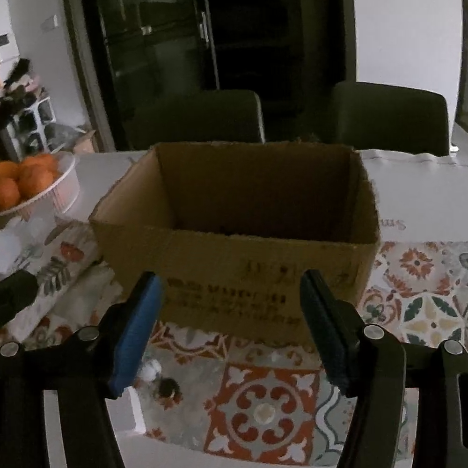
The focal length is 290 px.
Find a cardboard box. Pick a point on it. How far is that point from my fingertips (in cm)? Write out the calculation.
Where the fingertips would meet: pixel (231, 281), depth ≈ 12.9 cm
Cardboard box: pixel (230, 223), depth ≈ 37.3 cm
Forward = object depth - fingertip depth = 37.3 - 12.9 = 24.4 cm
Right of the fingertips ≈ 0.2 cm
Down from the fingertips ≈ -1.0 cm
Total distance = √(forward² + right² + down²) = √(24.4² + 0.2² + (-1.0)²) = 24.4 cm
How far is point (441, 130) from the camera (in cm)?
63.3
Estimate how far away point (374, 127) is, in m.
0.707
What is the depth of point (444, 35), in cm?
92.8
